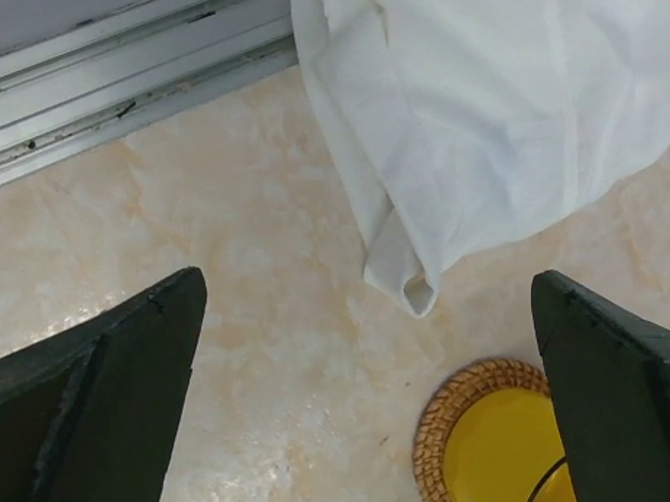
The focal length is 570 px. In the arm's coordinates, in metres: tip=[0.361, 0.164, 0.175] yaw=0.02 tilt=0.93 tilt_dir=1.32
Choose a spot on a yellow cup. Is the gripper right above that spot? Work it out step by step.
Yellow cup: pixel (510, 465)
Where the gripper would land: (273, 255)
Gap right in the picture ≈ 0.102 m
Gap up in the picture ≈ -0.099 m
Picture right, in the arm's axes = (cos(yaw), sin(yaw)) = (cos(0.02), sin(0.02)) = (1.000, 0.020)
Picture up, in the arm's axes = (-sin(yaw), cos(yaw)) = (-0.020, 1.000)
Move = gap right × picture right + gap up × picture up = 0.102 × (1.000, 0.020) + (-0.099) × (-0.020, 1.000) = (0.104, -0.097) m
Goal = tip + move = (0.361, 0.164) + (0.104, -0.097) = (0.465, 0.067) m
Distance to move = √(0.104² + (-0.097)²) = 0.142 m
Lined up (within 0.02 m)? 0.142 ≥ 0.02, so no
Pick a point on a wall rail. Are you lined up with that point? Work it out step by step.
Wall rail: pixel (70, 68)
Where the gripper would land: (273, 255)
Gap right in the picture ≈ -0.099 m
Gap up in the picture ≈ 0.094 m
Picture right, in the arm's axes = (cos(yaw), sin(yaw)) = (cos(0.02), sin(0.02)) = (1.000, 0.020)
Picture up, in the arm's axes = (-sin(yaw), cos(yaw)) = (-0.020, 1.000)
Move = gap right × picture right + gap up × picture up = -0.099 × (1.000, 0.020) + 0.094 × (-0.020, 1.000) = (-0.101, 0.092) m
Goal = tip + move = (0.361, 0.164) + (-0.101, 0.092) = (0.260, 0.256) m
Distance to move = √((-0.101)² + 0.092²) = 0.137 m
Lined up (within 0.02 m)? 0.137 ≥ 0.02, so no
